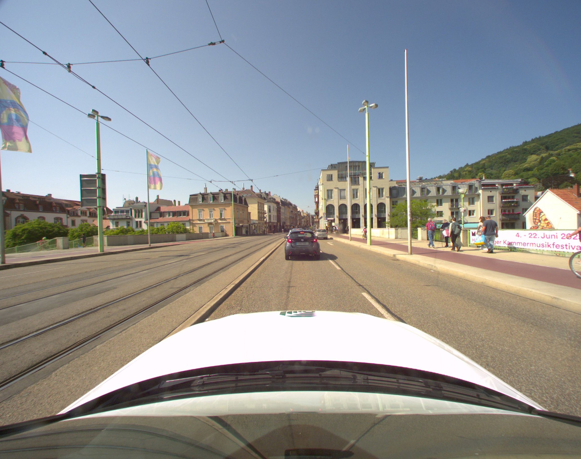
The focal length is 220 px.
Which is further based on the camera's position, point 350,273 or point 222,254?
point 222,254

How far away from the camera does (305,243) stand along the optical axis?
34.4 ft

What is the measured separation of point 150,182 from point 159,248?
22.8 feet

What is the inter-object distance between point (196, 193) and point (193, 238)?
22.5m

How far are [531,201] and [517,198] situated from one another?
393 cm

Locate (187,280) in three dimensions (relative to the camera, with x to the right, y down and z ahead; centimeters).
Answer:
(-317, 151, 641)

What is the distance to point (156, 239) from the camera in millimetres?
29475

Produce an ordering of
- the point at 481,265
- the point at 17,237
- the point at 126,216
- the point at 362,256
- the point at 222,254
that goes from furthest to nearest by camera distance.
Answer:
the point at 126,216 > the point at 17,237 > the point at 222,254 > the point at 362,256 > the point at 481,265

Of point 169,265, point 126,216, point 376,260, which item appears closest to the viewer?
point 169,265

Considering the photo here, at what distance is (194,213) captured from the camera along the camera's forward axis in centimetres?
5348

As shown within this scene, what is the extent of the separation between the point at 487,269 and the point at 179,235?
36794mm

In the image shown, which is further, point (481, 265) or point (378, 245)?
point (378, 245)

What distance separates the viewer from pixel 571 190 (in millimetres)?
35271

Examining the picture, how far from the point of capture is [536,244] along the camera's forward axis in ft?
30.4

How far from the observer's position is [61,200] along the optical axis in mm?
74445

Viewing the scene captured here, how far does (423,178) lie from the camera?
64.5m

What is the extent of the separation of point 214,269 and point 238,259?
2.73 m

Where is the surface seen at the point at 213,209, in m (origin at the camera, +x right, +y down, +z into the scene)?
(-19.71, -4.55, 52.75)

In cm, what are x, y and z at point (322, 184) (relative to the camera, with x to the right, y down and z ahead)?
(594, -910, 4615)

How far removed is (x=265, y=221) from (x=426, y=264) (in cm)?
7352

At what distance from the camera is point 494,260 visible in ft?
26.1

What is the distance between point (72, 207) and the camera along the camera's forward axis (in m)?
76.0

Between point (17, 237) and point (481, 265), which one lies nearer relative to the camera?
point (481, 265)
